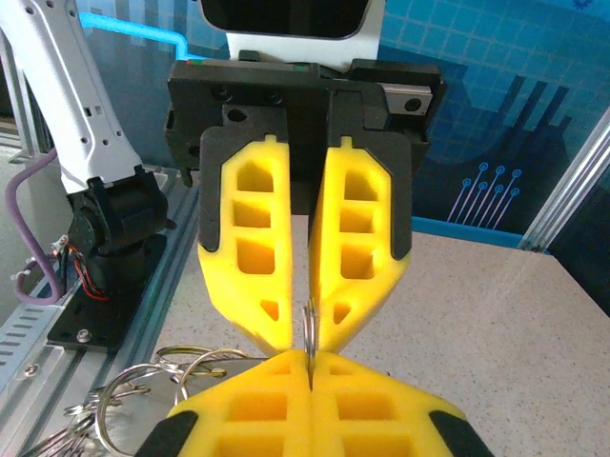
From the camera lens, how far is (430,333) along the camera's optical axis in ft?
1.66

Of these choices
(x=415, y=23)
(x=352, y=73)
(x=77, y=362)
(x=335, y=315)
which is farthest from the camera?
(x=415, y=23)

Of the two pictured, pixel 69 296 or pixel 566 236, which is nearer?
pixel 69 296

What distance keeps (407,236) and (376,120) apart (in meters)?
0.04

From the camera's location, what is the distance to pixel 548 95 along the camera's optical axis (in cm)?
66.3

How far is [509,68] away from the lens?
635 millimetres

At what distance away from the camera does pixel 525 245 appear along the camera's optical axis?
0.83 m

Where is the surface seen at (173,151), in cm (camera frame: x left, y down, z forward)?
(5.0, -3.1, 14.1)

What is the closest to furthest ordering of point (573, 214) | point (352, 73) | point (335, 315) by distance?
point (335, 315) < point (352, 73) < point (573, 214)

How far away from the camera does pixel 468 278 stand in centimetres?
63.5

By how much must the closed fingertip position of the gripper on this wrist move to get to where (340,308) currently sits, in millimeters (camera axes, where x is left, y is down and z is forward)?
(-8, -13, 11)

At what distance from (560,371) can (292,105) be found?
1.851 ft

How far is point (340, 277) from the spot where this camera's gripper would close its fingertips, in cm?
2.6

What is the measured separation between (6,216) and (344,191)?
584mm

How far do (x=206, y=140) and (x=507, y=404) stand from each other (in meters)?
0.48

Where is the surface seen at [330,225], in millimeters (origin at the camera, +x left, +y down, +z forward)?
(-7, -2, 108)

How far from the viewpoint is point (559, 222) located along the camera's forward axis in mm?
779

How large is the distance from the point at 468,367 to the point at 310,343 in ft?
1.51

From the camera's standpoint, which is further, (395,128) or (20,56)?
(20,56)

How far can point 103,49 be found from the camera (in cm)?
59.7

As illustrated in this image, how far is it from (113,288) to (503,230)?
0.78m

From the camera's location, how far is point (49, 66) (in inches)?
12.38

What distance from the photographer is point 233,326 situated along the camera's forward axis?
1.460 ft

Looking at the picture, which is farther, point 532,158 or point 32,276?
point 532,158

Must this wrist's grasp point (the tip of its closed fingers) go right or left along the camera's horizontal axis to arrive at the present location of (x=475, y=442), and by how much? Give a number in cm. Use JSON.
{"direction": "right", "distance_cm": 2.3}

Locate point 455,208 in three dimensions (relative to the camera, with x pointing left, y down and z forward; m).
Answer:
(-0.318, -0.050, 0.795)

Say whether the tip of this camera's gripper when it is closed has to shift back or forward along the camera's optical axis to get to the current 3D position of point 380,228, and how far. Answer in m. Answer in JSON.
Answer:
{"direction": "forward", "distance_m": 0.017}
